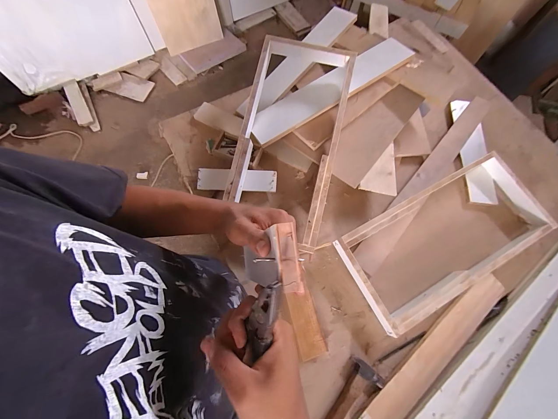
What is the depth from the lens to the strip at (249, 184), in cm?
75.9
